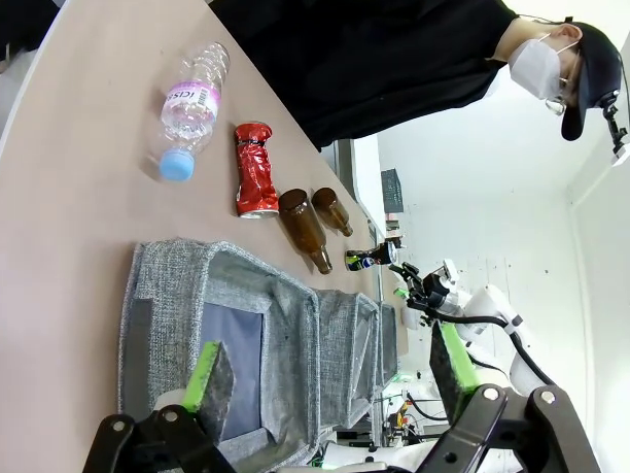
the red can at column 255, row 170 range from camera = 47.2 cm
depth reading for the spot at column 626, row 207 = 215.1 cm
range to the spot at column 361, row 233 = 120.5 cm
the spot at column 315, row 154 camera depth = 84.0 cm
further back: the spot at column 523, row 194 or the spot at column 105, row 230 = The spot at column 523, row 194
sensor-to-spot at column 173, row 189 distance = 36.1 cm
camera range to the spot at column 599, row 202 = 261.7 cm
